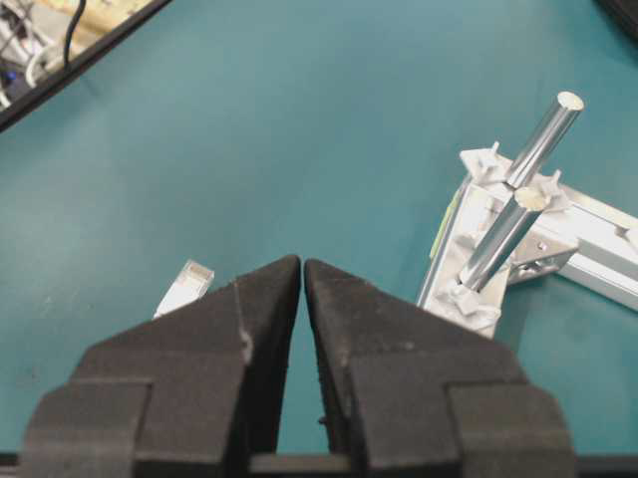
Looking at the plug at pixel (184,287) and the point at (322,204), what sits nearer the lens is the plug at pixel (184,287).
